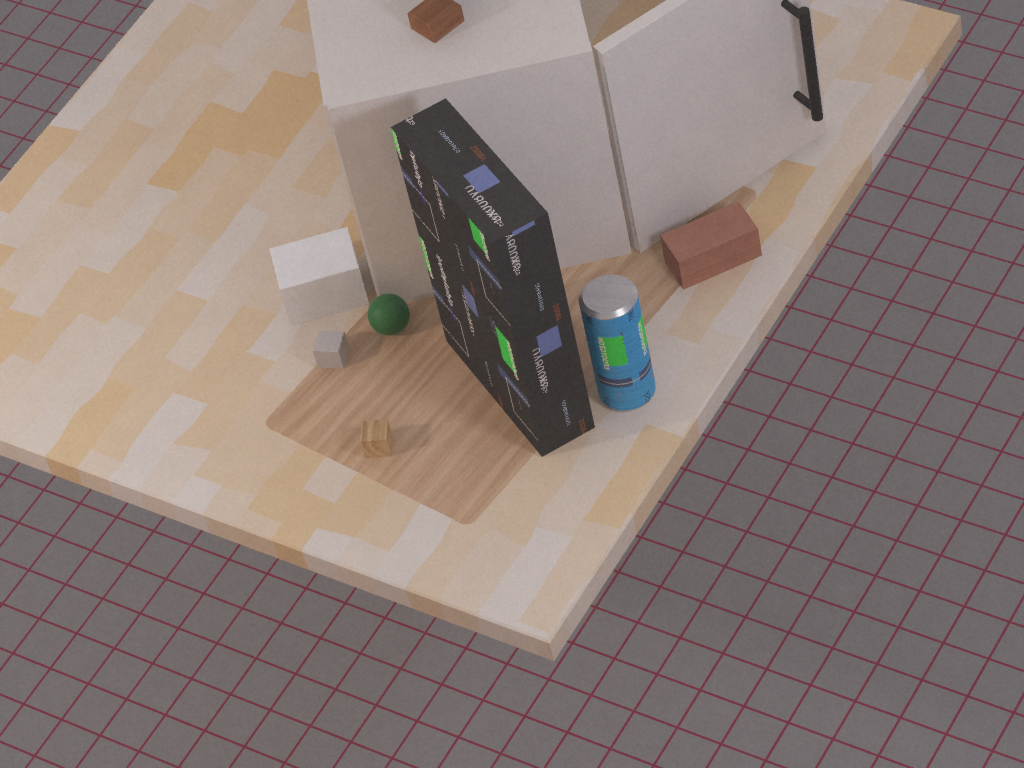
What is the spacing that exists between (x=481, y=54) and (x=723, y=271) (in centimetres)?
32.7

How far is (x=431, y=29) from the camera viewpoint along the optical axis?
3041mm

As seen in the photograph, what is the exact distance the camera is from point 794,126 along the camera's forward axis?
3.24 meters

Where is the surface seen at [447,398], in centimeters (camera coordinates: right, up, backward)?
(-6.0, -1.3, -313.0)

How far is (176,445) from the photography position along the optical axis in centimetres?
314.6

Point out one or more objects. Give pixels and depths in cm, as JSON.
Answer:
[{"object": "can", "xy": [617, 342], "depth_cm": 301.0}, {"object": "box", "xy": [494, 275], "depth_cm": 289.5}]

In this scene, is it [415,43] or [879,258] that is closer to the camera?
[415,43]

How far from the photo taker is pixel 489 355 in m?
3.05

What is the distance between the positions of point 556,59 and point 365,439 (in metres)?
0.39

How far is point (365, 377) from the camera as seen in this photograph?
124.55 inches

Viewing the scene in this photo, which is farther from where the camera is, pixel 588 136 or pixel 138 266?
pixel 138 266

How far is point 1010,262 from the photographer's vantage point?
4018mm

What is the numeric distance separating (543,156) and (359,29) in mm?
204

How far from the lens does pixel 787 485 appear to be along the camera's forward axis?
3.85 metres

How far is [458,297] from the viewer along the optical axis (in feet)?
10.01

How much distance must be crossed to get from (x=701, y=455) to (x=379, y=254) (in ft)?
2.74

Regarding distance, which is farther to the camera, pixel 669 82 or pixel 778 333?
pixel 778 333

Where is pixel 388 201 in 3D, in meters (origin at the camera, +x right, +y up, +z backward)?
(-0.114, 0.168, -3.116)
